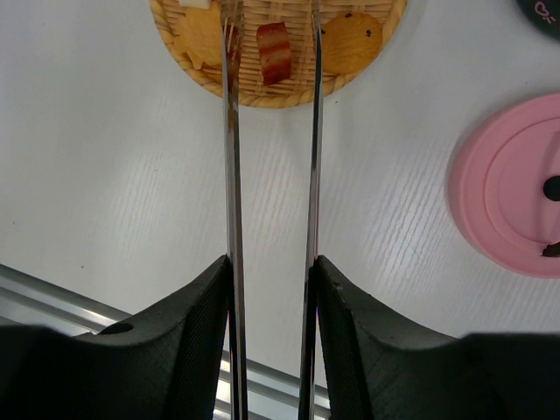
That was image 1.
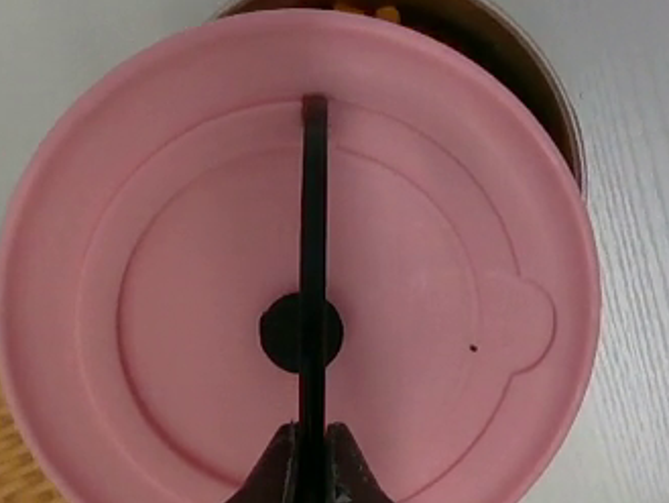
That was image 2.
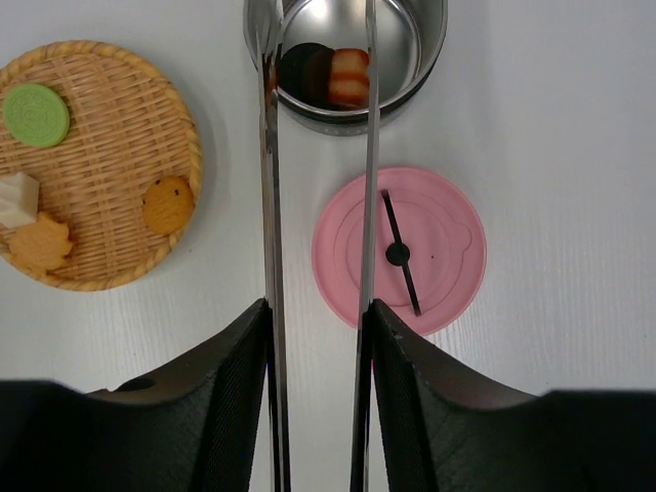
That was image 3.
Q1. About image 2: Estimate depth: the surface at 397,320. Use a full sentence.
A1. The surface at 397,320 appears at a camera distance of 16.2 centimeters.

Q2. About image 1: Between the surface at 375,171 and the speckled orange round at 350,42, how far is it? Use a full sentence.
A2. The segment joining the speckled orange round at 350,42 and the surface at 375,171 has a length of 9.0 centimeters.

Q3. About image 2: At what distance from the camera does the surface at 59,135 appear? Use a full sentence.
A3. Looking through the camera, the surface at 59,135 is about 15.0 centimeters away.

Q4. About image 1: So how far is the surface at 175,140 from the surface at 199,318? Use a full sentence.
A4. The vector from the surface at 175,140 to the surface at 199,318 has a length of 21.6 centimeters.

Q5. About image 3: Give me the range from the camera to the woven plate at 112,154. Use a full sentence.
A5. Looking through the camera, the woven plate at 112,154 is about 29.6 centimeters away.

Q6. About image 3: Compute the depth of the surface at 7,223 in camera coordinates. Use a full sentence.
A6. Along the camera's viewing axis, the surface at 7,223 is 27.9 centimeters out.

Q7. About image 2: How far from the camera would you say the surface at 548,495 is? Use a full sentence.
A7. The distance from the camera to the surface at 548,495 is 27.9 centimeters.

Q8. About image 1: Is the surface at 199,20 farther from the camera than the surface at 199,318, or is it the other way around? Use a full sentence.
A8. Of the surface at 199,20 and the surface at 199,318, the more remote from the camera is the surface at 199,20.

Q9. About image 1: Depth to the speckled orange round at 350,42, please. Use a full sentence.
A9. The speckled orange round at 350,42 lies at roughly 21.6 centimeters from the camera.

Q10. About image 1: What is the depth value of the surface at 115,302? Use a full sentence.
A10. The surface at 115,302 sits 30.8 centimeters from the camera.

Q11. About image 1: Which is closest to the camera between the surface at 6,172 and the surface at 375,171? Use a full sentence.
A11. Comparing the surface at 6,172 with the surface at 375,171, the nearer to the camera is the surface at 375,171.

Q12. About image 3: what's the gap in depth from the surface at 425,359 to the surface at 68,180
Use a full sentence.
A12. The depth of the surface at 68,180 exceeds that of the surface at 425,359 by 20.8 centimeters.

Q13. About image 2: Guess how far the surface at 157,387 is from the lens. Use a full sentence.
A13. Looking through the camera, the surface at 157,387 is about 16.6 centimeters away.

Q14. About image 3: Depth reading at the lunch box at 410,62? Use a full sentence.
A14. The distance between the lens and the lunch box at 410,62 is 28.3 centimeters.

